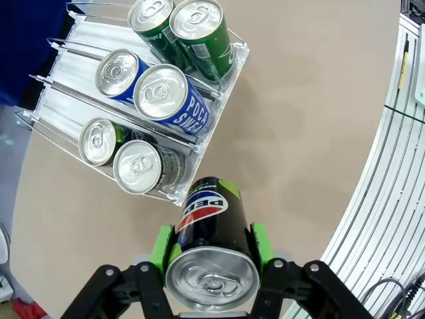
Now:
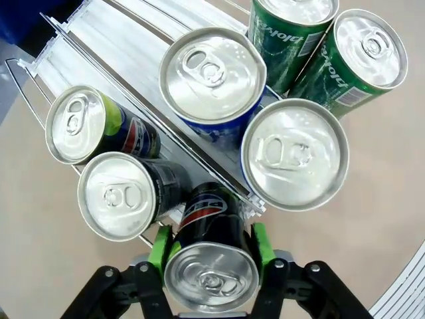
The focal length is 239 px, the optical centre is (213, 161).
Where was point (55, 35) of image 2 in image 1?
[44, 87]
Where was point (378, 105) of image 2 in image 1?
[279, 46]
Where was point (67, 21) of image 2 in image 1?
[49, 75]
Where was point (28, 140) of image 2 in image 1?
[47, 165]
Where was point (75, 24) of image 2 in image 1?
[56, 75]
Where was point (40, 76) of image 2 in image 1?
[43, 119]
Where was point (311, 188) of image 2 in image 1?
[173, 104]
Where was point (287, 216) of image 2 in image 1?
[230, 151]
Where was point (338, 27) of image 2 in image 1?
[174, 20]
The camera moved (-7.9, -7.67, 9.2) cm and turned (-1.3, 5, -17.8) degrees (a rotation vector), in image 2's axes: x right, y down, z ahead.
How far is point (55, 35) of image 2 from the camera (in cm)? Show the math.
Match in image 1: (44, 87)
Lens distortion: too large to triangulate
Estimated depth ≈ 27.3 cm
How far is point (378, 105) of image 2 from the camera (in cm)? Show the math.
Match in image 1: (279, 46)
Lens distortion: too large to triangulate
Estimated depth ≈ 23.5 cm
